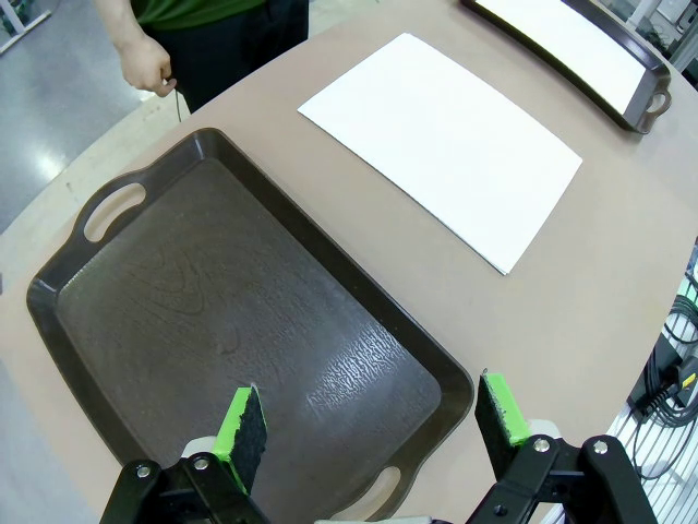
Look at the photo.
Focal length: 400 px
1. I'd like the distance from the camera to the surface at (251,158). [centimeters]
40.9 cm.
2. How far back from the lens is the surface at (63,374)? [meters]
0.305 m.
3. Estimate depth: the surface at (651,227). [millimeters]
418 mm.
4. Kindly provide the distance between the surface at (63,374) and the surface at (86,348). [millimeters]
39 mm.
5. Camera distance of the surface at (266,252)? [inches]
14.8 in.
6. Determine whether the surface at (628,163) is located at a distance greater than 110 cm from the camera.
Nope.
